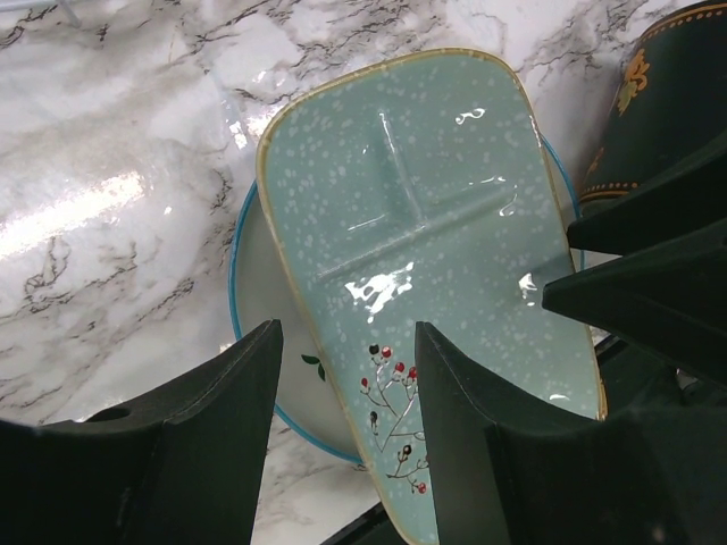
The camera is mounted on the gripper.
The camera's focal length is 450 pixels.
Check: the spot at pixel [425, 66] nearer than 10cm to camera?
no
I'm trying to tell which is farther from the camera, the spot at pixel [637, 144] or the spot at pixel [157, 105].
spot at pixel [637, 144]
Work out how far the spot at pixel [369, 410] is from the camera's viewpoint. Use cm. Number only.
19.9
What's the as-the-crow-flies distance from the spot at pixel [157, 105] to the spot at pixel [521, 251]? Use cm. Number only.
18.9
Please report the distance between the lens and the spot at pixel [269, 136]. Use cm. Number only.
16.3
